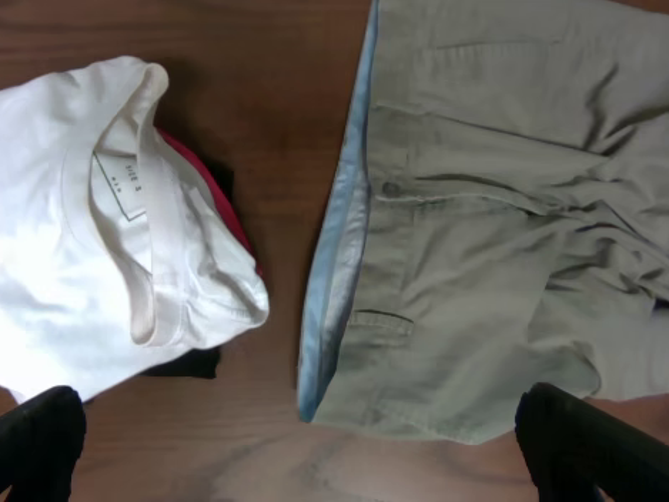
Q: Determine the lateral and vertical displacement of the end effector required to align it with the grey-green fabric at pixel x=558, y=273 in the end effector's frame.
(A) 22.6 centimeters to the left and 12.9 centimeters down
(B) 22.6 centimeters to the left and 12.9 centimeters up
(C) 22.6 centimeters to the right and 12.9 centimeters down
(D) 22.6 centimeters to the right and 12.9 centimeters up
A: (C) 22.6 centimeters to the right and 12.9 centimeters down
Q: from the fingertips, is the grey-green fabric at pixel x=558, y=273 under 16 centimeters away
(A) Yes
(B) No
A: (B) No
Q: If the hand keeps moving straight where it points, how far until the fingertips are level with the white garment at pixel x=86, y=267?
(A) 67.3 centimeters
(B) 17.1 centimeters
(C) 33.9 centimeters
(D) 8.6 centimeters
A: (B) 17.1 centimeters
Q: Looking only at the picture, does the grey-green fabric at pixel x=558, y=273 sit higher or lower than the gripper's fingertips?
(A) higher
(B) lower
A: (A) higher
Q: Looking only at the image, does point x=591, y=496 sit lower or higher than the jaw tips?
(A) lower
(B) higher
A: (A) lower
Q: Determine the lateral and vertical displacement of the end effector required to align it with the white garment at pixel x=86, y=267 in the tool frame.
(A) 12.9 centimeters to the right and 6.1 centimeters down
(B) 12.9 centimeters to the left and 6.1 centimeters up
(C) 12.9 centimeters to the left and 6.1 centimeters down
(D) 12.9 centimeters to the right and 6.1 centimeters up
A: (C) 12.9 centimeters to the left and 6.1 centimeters down
